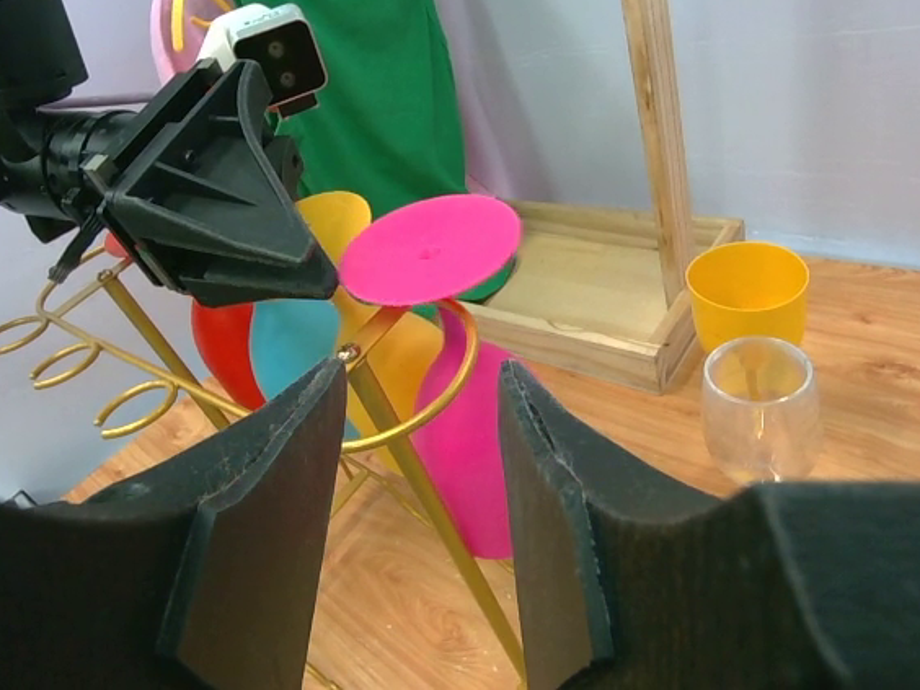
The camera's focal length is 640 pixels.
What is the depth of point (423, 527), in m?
0.566
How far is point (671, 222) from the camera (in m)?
0.598
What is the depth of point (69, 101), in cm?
31.0
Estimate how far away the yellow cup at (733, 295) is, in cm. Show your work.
Real size ≈ 8.2 cm
Edges: (692, 299), (806, 289)
Apparent size = √((806 − 692)² + (299 − 289)²) = 114 px
Distance = focal length × real size / apparent size = 640 × 8.2 / 114 = 46.0 cm
